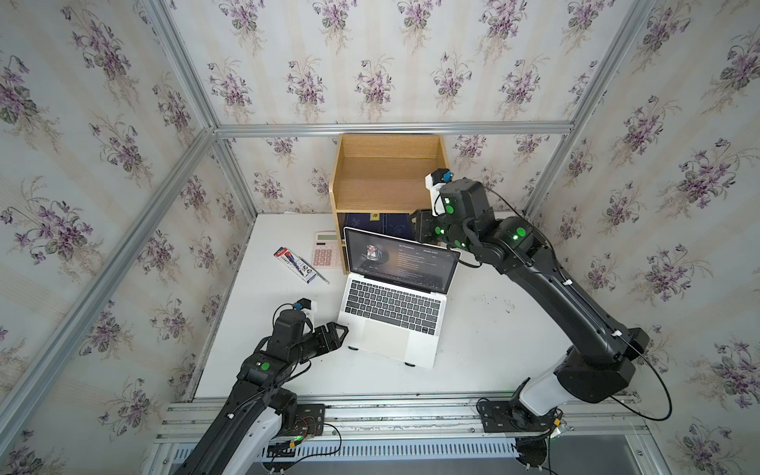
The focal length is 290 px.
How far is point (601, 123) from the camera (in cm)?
88.7
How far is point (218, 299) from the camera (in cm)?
101.2
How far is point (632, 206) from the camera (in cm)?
79.6
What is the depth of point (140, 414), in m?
0.684
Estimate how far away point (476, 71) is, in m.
0.867
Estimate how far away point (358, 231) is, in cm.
74.1
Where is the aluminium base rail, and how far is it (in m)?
(432, 428), 0.739 m
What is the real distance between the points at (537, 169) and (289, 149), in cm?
94.7
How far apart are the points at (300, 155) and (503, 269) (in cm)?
86.8
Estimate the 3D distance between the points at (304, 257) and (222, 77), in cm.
61.8
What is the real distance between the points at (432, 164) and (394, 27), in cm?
38.9
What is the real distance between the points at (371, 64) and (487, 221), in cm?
64.4
